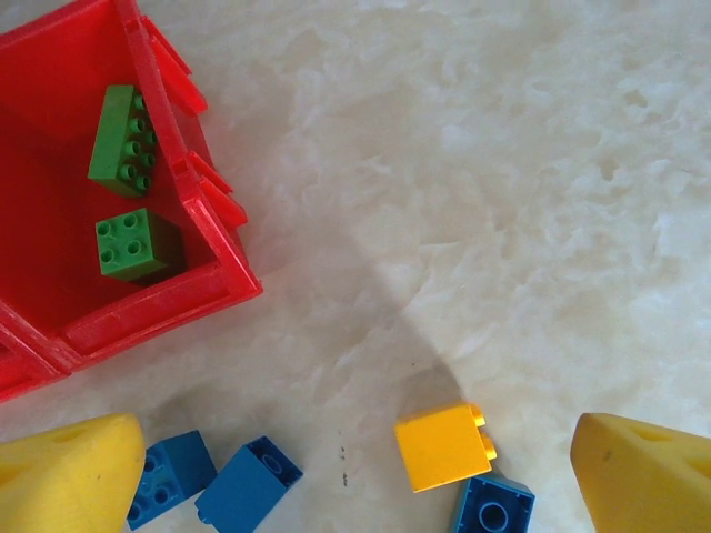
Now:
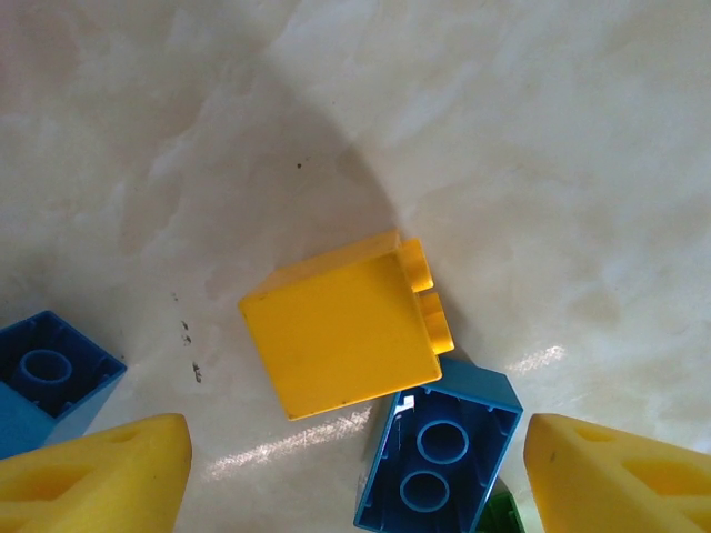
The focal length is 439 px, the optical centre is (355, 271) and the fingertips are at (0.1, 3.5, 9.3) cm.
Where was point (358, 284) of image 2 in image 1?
[451, 420]
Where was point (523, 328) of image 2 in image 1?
[533, 457]
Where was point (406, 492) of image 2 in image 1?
out of view
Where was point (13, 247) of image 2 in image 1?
[254, 398]
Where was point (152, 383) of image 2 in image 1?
[317, 485]
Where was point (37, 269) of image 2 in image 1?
[263, 410]
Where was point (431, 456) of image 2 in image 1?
[487, 526]
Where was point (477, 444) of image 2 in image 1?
[512, 522]
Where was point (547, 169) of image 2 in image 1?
[536, 372]
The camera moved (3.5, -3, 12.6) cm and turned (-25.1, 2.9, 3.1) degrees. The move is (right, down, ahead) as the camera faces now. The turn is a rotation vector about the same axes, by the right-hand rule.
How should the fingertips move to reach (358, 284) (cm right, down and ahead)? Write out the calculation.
In image 1: (451, 420)
Lens distortion: small
Without the rotation = (451, 420) rotated by (25.1, -2.9, -3.1) degrees = (426, 217)
Disparity in x = 426 - 358 = 68 px
Pixels from centre = 426 - 355 = 71 px
Depth = (focal length × move right - pixels from centre × move ahead) / disparity = (439 × 3.5 - 71 × 12.6) / 68 = (1536.5 - 894.6) / 68 = 641.9 / 68 = 9.4 cm
Right of the camera = (x - centre x) × depth / focal length = (358 - 355) × 9.4 / 439 = 0.1 cm
Down from the camera = (y - centre y) × depth / focal length = (284 - 271) × 9.4 / 439 = 0.3 cm
From the fingertips = (right, down, depth) - fingertips = (0.1, 0.3, 9.4) - (0.1, 3.5, 9.3) = (0.0, -3.2, 0.1) cm
If I closed now, would that point be between the fingertips? no
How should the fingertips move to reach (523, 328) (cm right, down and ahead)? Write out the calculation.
In image 1: (533, 457)
Lens distortion: small
Without the rotation = (533, 457) rotated by (25.1, -2.9, -3.1) degrees = (499, 245)
Disparity in y = 245 - 328 = -83 px
Pixels from centre = 245 - 271 = -26 px
Depth = (focal length × move down - pixels from centre × move ahead) / disparity = (439 × (-3) - (-26) × 12.6) / (-83) = (-1317 - (-327.6)) / (-83) = -989.4 / (-83) = 11.9 cm
Right of the camera = (x - centre x) × depth / focal length = (523 - 355) × 11.9 / 439 = 4.6 cm
Down from the camera = (y - centre y) × depth / focal length = (328 - 271) × 11.9 / 439 = 1.5 cm
From the fingertips = (right, down, depth) - fingertips = (4.6, 1.5, 11.9) - (0.1, 3.5, 9.3) = (4.5, -2.0, 2.6) cm
If I closed now, would that point be between the fingertips? no
